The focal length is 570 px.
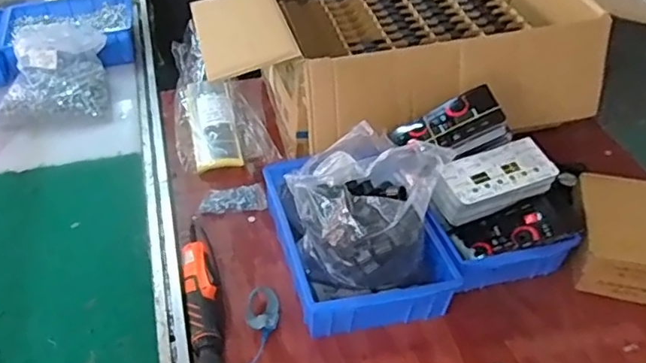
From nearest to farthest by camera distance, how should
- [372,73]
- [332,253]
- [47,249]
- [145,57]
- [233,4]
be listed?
[332,253] → [47,249] → [372,73] → [233,4] → [145,57]

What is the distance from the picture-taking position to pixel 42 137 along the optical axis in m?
1.008

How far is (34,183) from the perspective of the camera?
928 millimetres

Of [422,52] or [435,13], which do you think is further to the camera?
[435,13]

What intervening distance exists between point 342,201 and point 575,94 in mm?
494

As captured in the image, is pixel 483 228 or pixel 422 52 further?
pixel 422 52

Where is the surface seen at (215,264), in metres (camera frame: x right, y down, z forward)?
(-0.159, 0.122, 0.809)

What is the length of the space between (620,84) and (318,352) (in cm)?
193.6

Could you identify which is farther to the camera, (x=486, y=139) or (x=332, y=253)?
(x=486, y=139)

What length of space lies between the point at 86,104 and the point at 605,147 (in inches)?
36.89

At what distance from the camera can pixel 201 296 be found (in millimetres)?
762

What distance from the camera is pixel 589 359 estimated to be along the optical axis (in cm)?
78.5

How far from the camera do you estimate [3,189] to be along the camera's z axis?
0.911 m

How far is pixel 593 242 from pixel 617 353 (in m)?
0.146

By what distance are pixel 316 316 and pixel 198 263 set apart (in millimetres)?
192

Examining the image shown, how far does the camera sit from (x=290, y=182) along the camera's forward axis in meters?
0.740

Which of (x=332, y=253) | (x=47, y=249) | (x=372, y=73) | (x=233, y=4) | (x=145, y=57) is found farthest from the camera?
(x=145, y=57)

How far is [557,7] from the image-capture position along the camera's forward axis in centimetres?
113.5

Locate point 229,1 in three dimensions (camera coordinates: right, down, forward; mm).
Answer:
(-180, -330, 1074)

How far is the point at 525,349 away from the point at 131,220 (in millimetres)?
587

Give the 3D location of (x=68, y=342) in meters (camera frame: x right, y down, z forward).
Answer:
(-0.342, 0.217, 0.698)

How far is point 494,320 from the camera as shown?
824mm

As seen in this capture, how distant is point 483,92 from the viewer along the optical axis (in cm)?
90.3
